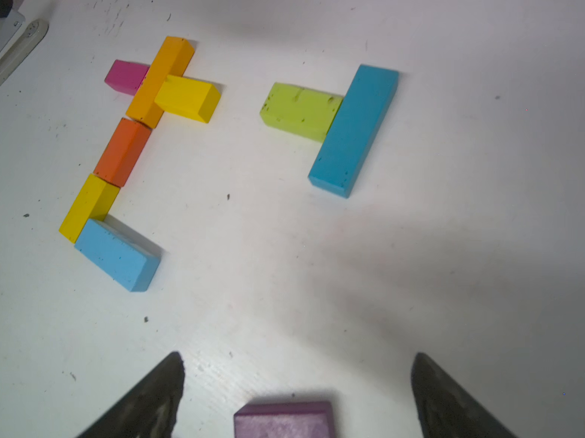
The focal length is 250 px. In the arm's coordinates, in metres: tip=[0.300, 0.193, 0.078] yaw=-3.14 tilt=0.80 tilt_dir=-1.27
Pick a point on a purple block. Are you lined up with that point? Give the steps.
Purple block: at (282, 426)
Where the gripper would land if lowered vertically: (325, 341)
Offset right in the image ≈ -0.024 m
Offset up in the image ≈ -0.042 m
Image right, in the arm's axes = (cos(yaw), sin(yaw)) = (cos(-3.14), sin(-3.14)) = (-1.000, -0.002)
Image up, in the arm's axes = (-sin(yaw), cos(yaw)) = (0.002, -1.000)
Move = offset right × image right + offset up × image up = -0.024 × (-1.000, -0.002) + (-0.042) × (0.002, -1.000) = (0.024, 0.042) m
New position = tip + move = (0.300, 0.193) + (0.024, 0.042) = (0.324, 0.235) m
Distance to move = √(0.024² + 0.042²) = 0.048 m
Lined up (within 0.02 m)? 0.048 ≥ 0.02, so no
